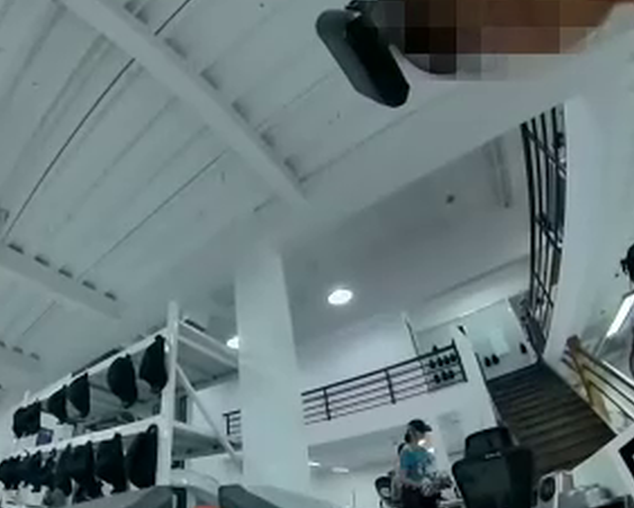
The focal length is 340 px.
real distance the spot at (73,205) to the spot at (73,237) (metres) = 0.32
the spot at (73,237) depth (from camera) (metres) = 2.14
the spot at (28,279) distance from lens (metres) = 2.01
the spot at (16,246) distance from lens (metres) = 2.01
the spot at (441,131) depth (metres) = 2.14
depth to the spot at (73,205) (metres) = 1.96
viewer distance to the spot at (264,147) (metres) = 1.96
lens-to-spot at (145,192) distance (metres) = 2.07
